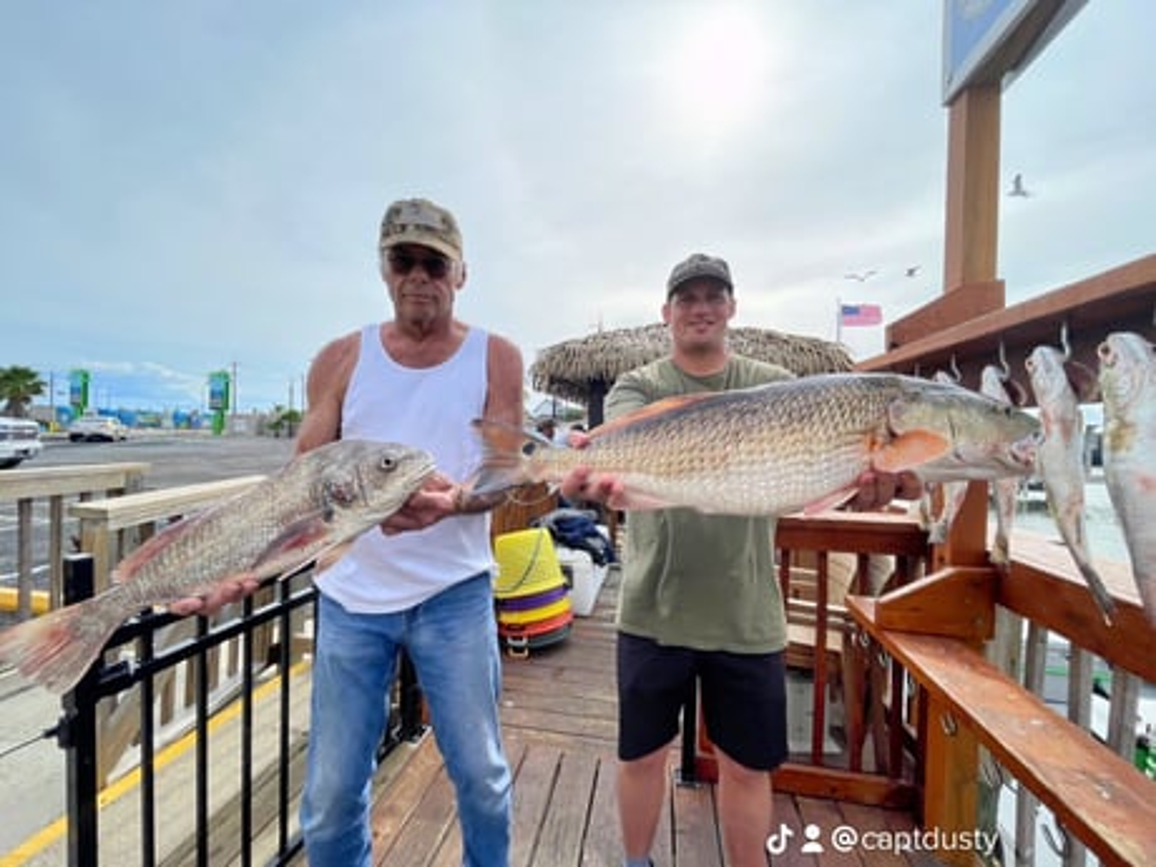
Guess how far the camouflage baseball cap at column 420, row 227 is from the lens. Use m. 1.37
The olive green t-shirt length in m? 0.64
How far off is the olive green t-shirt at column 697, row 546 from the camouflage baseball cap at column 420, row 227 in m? 0.89
